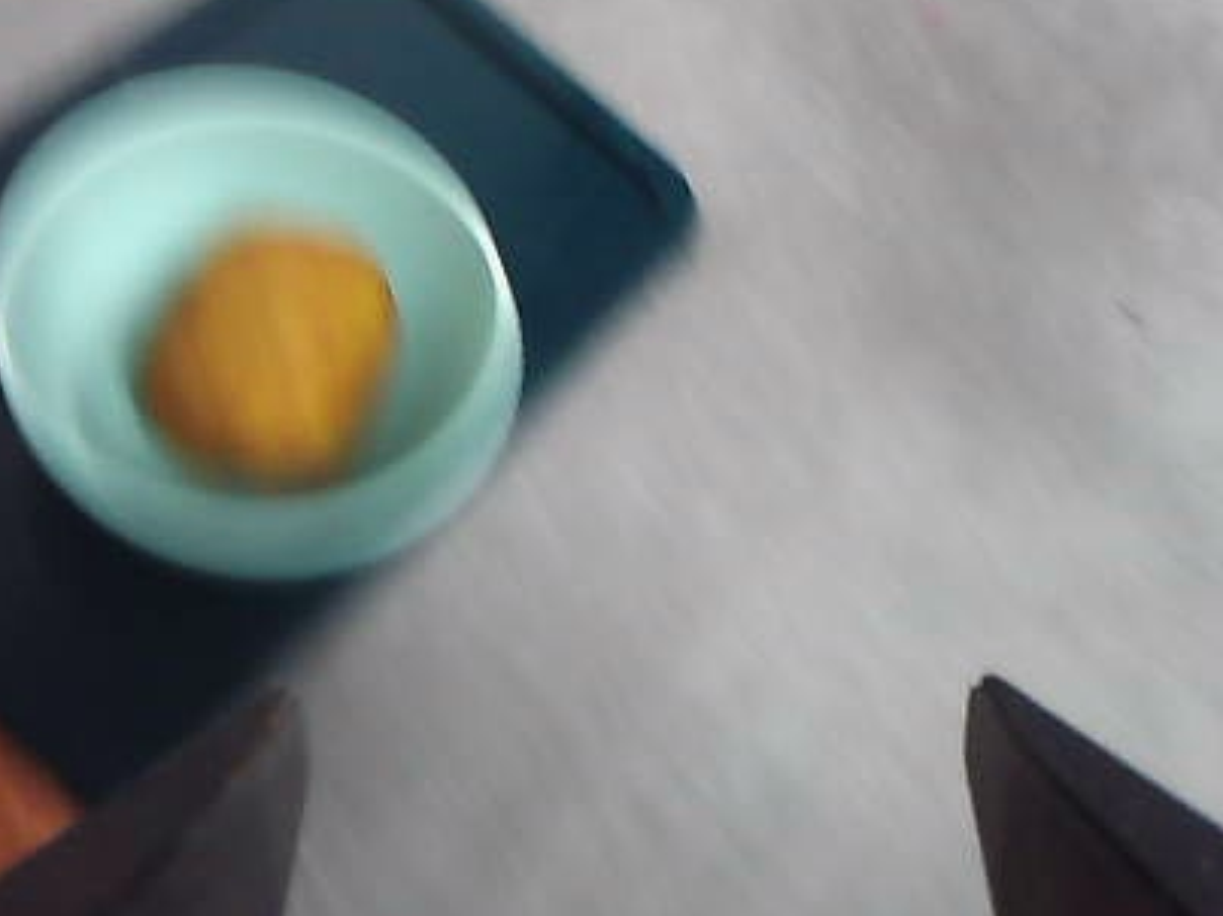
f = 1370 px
Measured across, the bowl comes to 125 mm.
In this image, the depth of the bowl is roughly 370 mm.
